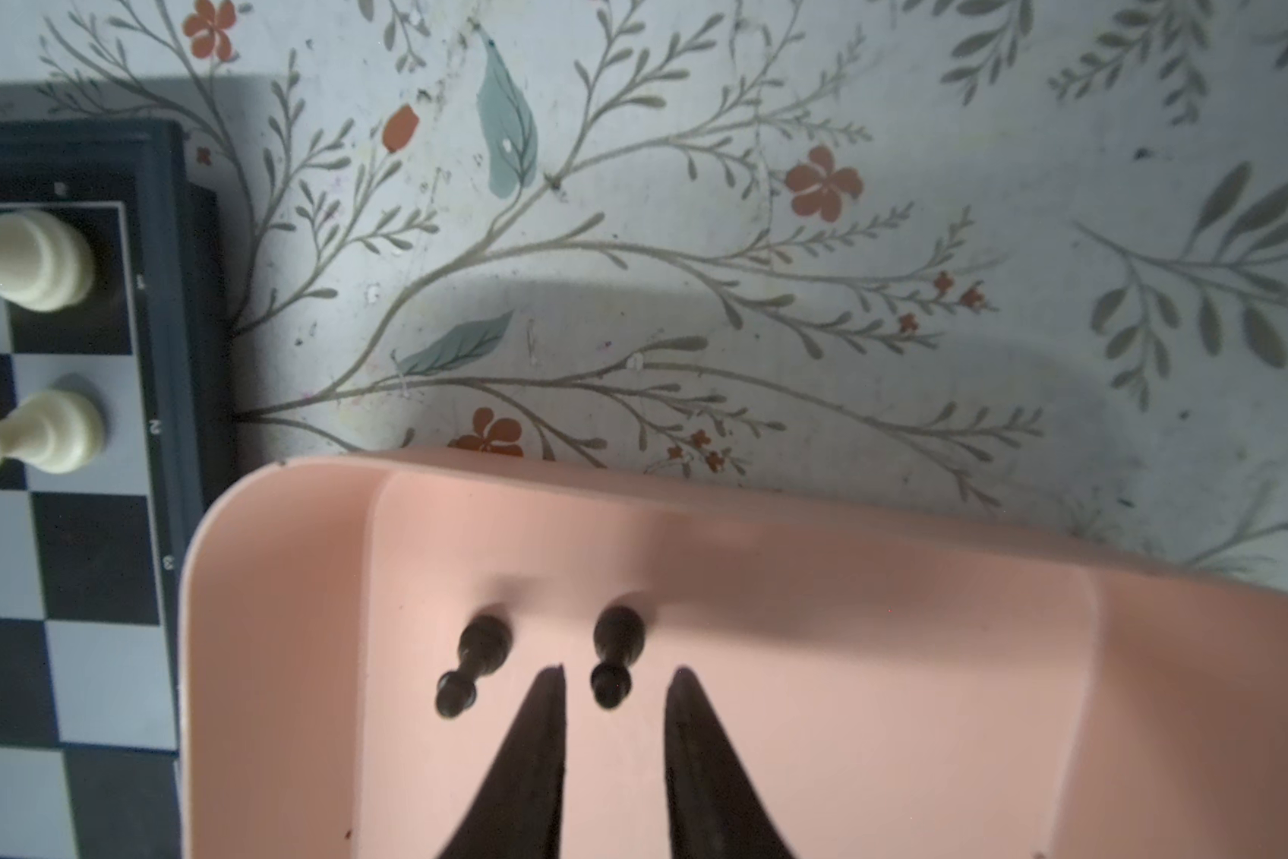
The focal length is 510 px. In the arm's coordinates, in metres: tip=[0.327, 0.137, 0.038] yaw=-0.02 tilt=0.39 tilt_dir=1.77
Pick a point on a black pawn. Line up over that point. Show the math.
Black pawn: pixel (484, 647)
Spot straight below the gripper: (614, 678)
Offset right in the image ≈ -0.030 m
Offset up in the image ≈ -0.002 m
Image right, in the arm's axes = (cos(yaw), sin(yaw)) = (cos(-0.02), sin(-0.02)) = (1.000, -0.020)
Image up, in the arm's axes = (-sin(yaw), cos(yaw)) = (0.020, 1.000)
Move = offset right × image right + offset up × image up = -0.030 × (1.000, -0.020) + (-0.002) × (0.020, 1.000) = (-0.030, -0.001) m
New position = tip + move = (0.327, 0.137) + (-0.030, -0.001) = (0.297, 0.136) m
Distance to move = √((-0.030)² + (-0.001)²) = 0.030 m
Lined up before the move (within 0.02 m)? 0.030 ≥ 0.02, so no
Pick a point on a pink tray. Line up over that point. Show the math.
Pink tray: pixel (985, 697)
Spot straight below the gripper: (614, 678)
Offset right in the image ≈ 0.083 m
Offset up in the image ≈ -0.013 m
Image right, in the arm's axes = (cos(yaw), sin(yaw)) = (cos(-0.02), sin(-0.02)) = (1.000, -0.020)
Image up, in the arm's axes = (-sin(yaw), cos(yaw)) = (0.020, 1.000)
Move = offset right × image right + offset up × image up = 0.083 × (1.000, -0.020) + (-0.013) × (0.020, 1.000) = (0.083, -0.015) m
New position = tip + move = (0.327, 0.137) + (0.083, -0.015) = (0.410, 0.122) m
Distance to move = √(0.083² + (-0.015)²) = 0.084 m
Lined up before the move (within 0.02 m)? 0.084 ≥ 0.02, so no
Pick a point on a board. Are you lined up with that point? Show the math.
Board: pixel (48, 558)
Spot straight below the gripper: (614, 678)
Offset right in the image ≈ -0.122 m
Offset up in the image ≈ 0.020 m
Image right, in the arm's axes = (cos(yaw), sin(yaw)) = (cos(-0.02), sin(-0.02)) = (1.000, -0.020)
Image up, in the arm's axes = (-sin(yaw), cos(yaw)) = (0.020, 1.000)
Move = offset right × image right + offset up × image up = -0.122 × (1.000, -0.020) + 0.020 × (0.020, 1.000) = (-0.122, 0.022) m
New position = tip + move = (0.327, 0.137) + (-0.122, 0.022) = (0.205, 0.159) m
Distance to move = √((-0.122)² + 0.022²) = 0.124 m
Lined up (within 0.02 m)? 0.124 ≥ 0.02, so no
